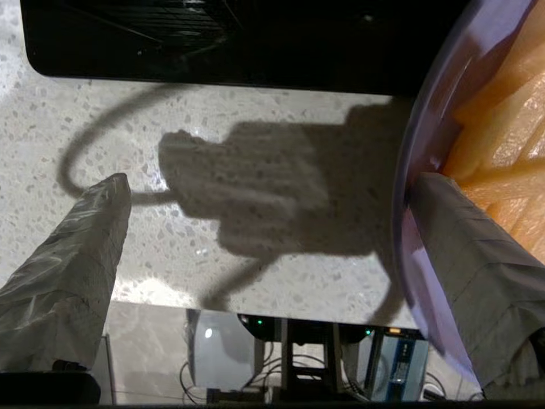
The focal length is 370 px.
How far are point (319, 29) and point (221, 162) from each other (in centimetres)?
6.0

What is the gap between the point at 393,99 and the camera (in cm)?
14.0

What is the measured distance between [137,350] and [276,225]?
125.2 centimetres

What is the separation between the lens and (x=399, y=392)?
841 mm

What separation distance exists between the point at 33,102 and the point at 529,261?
0.566 feet

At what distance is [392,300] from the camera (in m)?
0.166

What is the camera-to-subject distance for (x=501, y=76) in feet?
0.400

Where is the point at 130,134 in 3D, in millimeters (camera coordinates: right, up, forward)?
(-58, 28, 146)

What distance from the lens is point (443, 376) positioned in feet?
3.789

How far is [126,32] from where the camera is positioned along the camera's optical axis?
129 mm

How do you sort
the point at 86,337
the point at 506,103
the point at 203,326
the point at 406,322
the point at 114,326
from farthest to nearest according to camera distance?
the point at 114,326 > the point at 203,326 > the point at 406,322 > the point at 506,103 > the point at 86,337

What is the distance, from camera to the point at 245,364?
901mm

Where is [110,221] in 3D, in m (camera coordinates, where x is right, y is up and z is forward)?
(-0.046, -0.005, 0.100)

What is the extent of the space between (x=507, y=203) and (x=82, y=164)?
0.162m

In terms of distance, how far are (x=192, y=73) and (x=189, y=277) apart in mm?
88

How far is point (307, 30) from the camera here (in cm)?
12.9

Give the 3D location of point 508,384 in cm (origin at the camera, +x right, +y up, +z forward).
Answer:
(4.7, -3.6, 7.7)

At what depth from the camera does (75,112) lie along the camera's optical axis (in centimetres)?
14.3

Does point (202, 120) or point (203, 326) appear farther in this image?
point (203, 326)

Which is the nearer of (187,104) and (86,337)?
(86,337)

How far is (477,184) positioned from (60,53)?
15.4 cm

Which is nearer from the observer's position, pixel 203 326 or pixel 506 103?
pixel 506 103

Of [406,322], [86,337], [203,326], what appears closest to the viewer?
[86,337]
